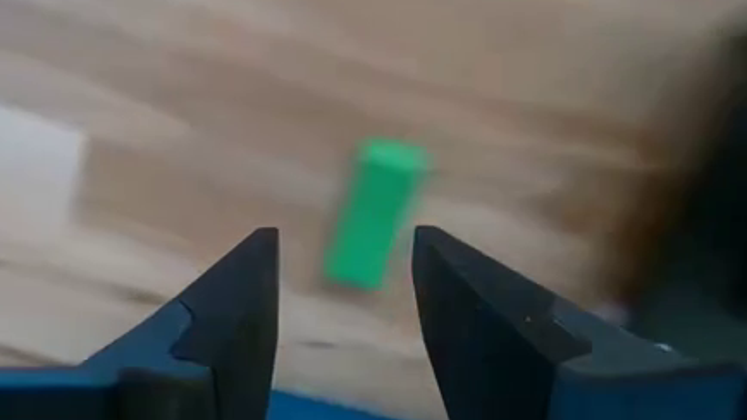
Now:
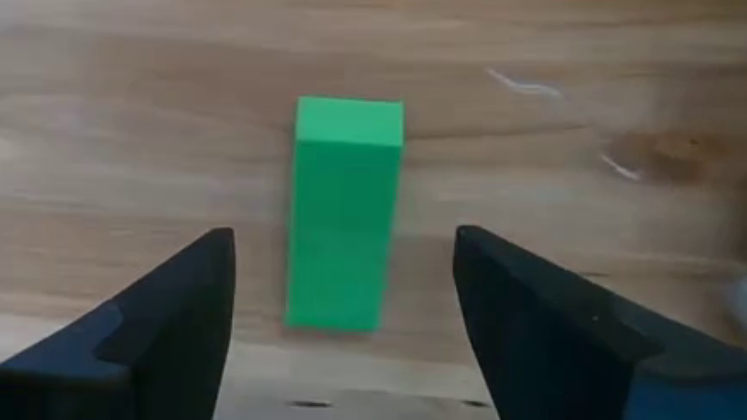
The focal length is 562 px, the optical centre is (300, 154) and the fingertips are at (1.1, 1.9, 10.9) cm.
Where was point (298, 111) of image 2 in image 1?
[362, 142]
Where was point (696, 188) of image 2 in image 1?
[575, 236]
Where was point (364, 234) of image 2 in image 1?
[385, 223]
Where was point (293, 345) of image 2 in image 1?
[323, 299]
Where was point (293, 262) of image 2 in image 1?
[335, 238]
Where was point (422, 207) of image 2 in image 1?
[419, 214]
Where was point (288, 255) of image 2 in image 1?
[332, 234]
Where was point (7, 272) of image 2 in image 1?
[153, 213]
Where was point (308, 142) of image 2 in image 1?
[362, 162]
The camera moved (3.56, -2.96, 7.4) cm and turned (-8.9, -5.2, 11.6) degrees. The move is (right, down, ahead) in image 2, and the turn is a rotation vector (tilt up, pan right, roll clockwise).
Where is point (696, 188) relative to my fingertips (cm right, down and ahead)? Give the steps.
Match in image 1: (575, 236)
Lens distortion: small
Corrected for the turn = (575, 236) rotated by (8.9, 5.2, -11.6) degrees = (643, 86)
Parallax in y = 86 - 188 = -102 px
Pixels from centre = 86 - 154 = -68 px
Depth = (focal length * move down - pixels from centre * move ahead) / parallax = (562 * (-2.96) - (-68) * 7.4) / (-102) = (-1663.52 - (-503.2)) / (-102) = -1160.32 / (-102) = 11.4 cm
Right of the camera = (x - centre x) * depth / focal length = (696 - 300) * 11.4 / 562 = 8.0 cm
Down from the camera = (y - centre y) * depth / focal length = (188 - 154) * 11.4 / 562 = 0.7 cm
Offset = (right, down, depth) - fingertips = (8.0, 0.7, 11.4) - (1.1, 1.9, 10.9) = (6.9, -1.2, 0.5) cm
If I closed now, would that point be between the fingertips? no
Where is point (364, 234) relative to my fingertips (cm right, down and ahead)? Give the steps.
Match in image 1: (385, 223)
Lens distortion: small
Corrected for the turn = (385, 223) rotated by (8.9, 5.2, -11.6) degrees = (441, 112)
Parallax in y = 112 - 234 = -122 px
Pixels from centre = 112 - 154 = -42 px
Depth = (focal length * move down - pixels from centre * move ahead) / parallax = (562 * (-2.96) - (-42) * 7.4) / (-122) = (-1663.52 - (-310.8)) / (-122) = -1352.72 / (-122) = 11.1 cm
Right of the camera = (x - centre x) * depth / focal length = (364 - 300) * 11.1 / 562 = 1.3 cm
Down from the camera = (y - centre y) * depth / focal length = (234 - 154) * 11.1 / 562 = 1.6 cm
Offset = (right, down, depth) - fingertips = (1.3, 1.6, 11.1) - (1.1, 1.9, 10.9) = (0.2, -0.3, 0.2) cm
If I closed now, would that point be between the fingertips? yes
